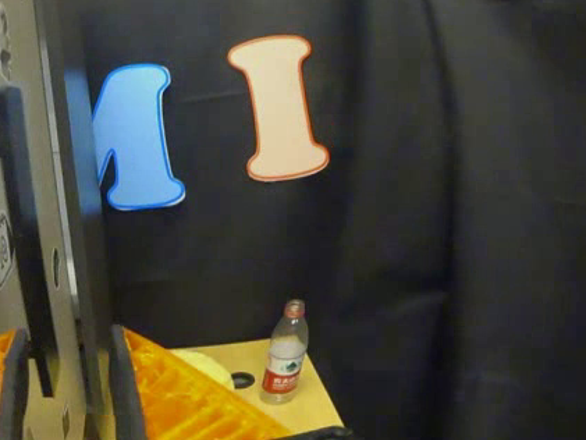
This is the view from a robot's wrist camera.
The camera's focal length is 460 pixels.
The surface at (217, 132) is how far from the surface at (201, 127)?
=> 3.4 centimeters
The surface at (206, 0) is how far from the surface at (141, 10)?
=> 13.0 centimeters
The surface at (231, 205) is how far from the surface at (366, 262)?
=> 32.3 centimeters
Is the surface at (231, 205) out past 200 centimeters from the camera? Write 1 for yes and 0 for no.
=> 0
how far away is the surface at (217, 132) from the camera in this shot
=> 84.4 centimeters
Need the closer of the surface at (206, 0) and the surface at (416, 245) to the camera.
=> the surface at (206, 0)
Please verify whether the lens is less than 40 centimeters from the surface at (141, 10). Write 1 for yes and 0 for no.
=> 0
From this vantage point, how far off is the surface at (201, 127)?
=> 83.2 centimeters
